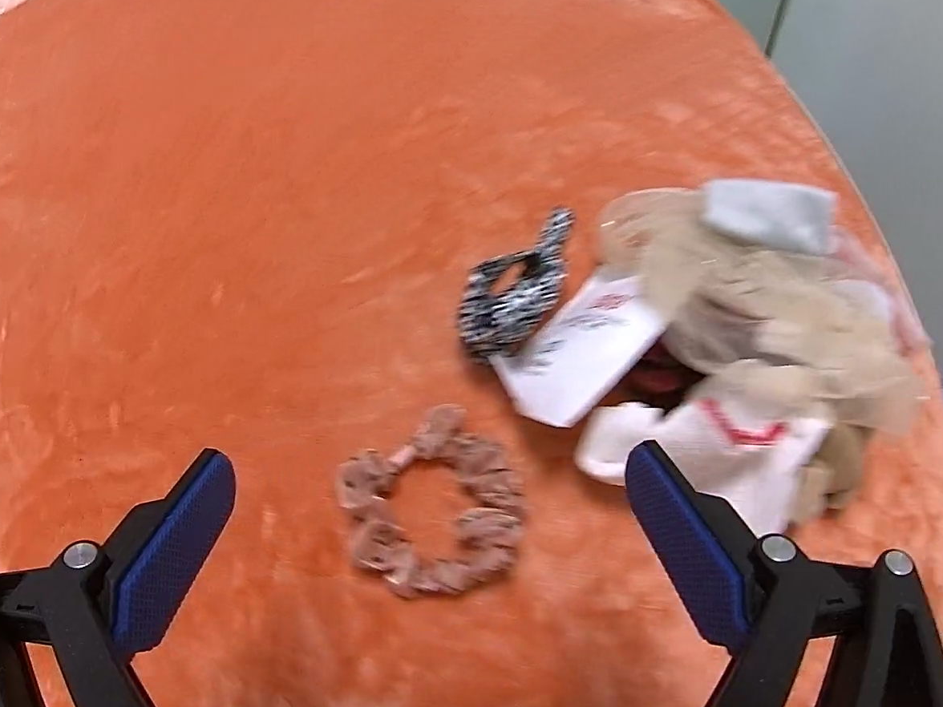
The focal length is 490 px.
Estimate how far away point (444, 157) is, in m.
0.310
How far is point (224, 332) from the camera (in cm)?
22.6
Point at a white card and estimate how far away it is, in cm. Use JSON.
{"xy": [584, 361], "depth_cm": 18.6}
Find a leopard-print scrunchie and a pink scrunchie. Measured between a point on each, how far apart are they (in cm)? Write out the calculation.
Leopard-print scrunchie: at (516, 286), depth ≈ 20.3 cm
Pink scrunchie: at (428, 527), depth ≈ 17.9 cm
Difference in the image plane ≈ 10.1 cm
Depth difference = 20.3 − 17.9 = 2.4 cm
Distance = √(difference in the image plane² + depth difference²) = √(10.1² + 2.4²) = 10.4 cm
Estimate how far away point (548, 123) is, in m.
0.341
